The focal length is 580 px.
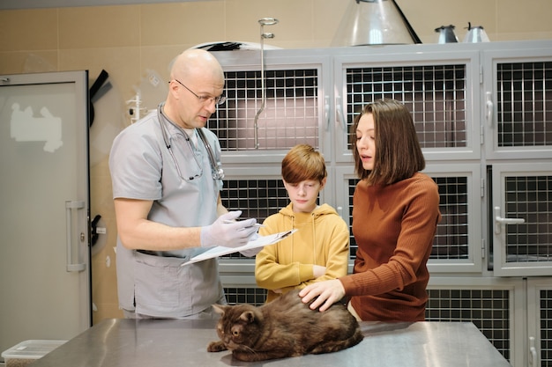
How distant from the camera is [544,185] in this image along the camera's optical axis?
285cm

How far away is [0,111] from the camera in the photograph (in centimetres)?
365

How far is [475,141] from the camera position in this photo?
2.75 m

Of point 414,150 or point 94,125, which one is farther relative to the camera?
point 94,125

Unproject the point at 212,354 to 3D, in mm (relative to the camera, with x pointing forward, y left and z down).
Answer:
(1448, 156, 424)

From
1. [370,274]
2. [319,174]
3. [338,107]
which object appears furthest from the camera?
[338,107]

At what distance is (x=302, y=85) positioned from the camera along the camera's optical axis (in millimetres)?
2873

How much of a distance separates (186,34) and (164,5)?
22 cm

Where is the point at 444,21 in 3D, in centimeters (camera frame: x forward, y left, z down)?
(323, -93, -90)

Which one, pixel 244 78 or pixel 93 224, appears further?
pixel 93 224

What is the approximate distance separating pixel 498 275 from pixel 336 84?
1.18m

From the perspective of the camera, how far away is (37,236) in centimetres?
362

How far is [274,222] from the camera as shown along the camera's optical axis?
7.55 ft

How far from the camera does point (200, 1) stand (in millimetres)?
3395

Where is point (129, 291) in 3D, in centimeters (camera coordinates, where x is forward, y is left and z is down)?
(190, 48, 35)

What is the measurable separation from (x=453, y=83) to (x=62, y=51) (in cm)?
228

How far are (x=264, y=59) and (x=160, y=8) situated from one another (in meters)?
0.99

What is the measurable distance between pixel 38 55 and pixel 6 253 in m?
1.24

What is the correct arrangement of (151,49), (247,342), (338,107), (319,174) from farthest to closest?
(151,49), (338,107), (319,174), (247,342)

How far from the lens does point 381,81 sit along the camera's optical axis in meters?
2.86

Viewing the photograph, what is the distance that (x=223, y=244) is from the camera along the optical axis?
1729 millimetres

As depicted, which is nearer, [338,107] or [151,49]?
[338,107]

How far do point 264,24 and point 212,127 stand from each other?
0.59 meters
